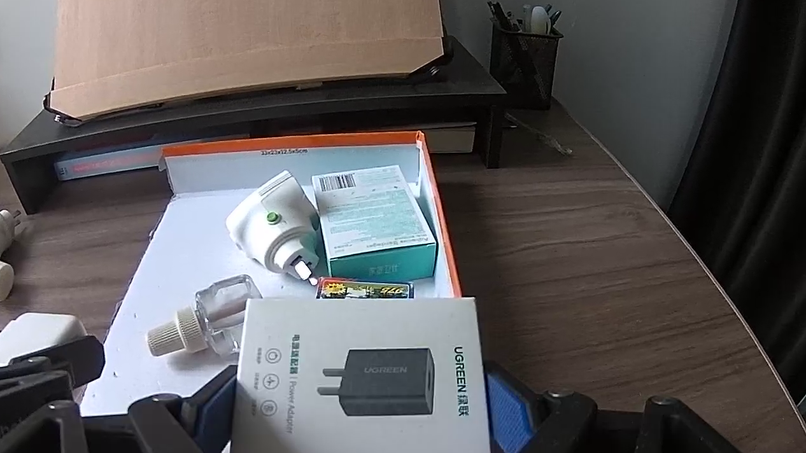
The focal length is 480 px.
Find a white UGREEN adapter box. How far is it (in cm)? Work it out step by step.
Pixel: (362, 396)
Endpoints: (237, 393), (484, 393)
Size in the image = 484 − 237 = 247 px
Real size ≈ 6.7 cm
Distance = focal length × real size ÷ size in the image = 480 × 6.7 ÷ 247 = 13.0 cm
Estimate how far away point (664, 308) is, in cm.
28.9
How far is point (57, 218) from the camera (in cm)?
40.9
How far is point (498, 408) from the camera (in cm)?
11.4
